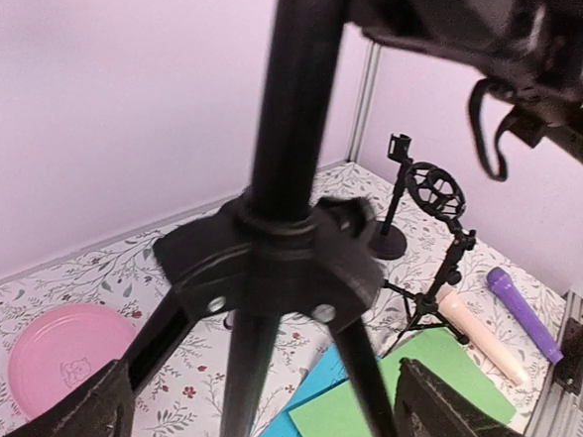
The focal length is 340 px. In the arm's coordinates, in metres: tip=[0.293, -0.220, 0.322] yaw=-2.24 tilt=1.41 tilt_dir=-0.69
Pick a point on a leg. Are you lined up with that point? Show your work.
Leg: at (253, 335)
Spot straight below the gripper: below the picture
Offset right in the picture ≈ -0.004 m
Offset up in the picture ≈ 0.023 m
Picture right, in the arm's axes = (cos(yaw), sin(yaw)) = (cos(-2.24), sin(-2.24)) = (-0.620, -0.784)
Picture up, in the arm's axes = (-sin(yaw), cos(yaw)) = (0.784, -0.620)
Move = offset right × picture right + offset up × picture up = -0.004 × (-0.620, -0.784) + 0.023 × (0.784, -0.620) = (0.021, -0.011) m
Target = tip + move = (0.293, -0.220) + (0.021, -0.011) = (0.314, -0.231) m
Distance to move = √(0.021² + (-0.011)²) = 0.024 m
Lined up (within 0.02 m)? 0.024 ≥ 0.02, so no
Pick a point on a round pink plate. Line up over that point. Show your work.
Round pink plate: at (72, 340)
Spot straight below the gripper: below the picture
Offset right in the picture ≈ -0.234 m
Offset up in the picture ≈ 0.181 m
Picture right, in the arm's axes = (cos(yaw), sin(yaw)) = (cos(-2.24), sin(-2.24)) = (-0.620, -0.784)
Picture up, in the arm's axes = (-sin(yaw), cos(yaw)) = (0.784, -0.620)
Move = offset right × picture right + offset up × picture up = -0.234 × (-0.620, -0.784) + 0.181 × (0.784, -0.620) = (0.287, 0.071) m
Target = tip + move = (0.293, -0.220) + (0.287, 0.071) = (0.580, -0.149) m
Distance to move = √(0.287² + 0.071²) = 0.296 m
Already lined up (within 0.02 m)? 0.296 ≥ 0.02, so no
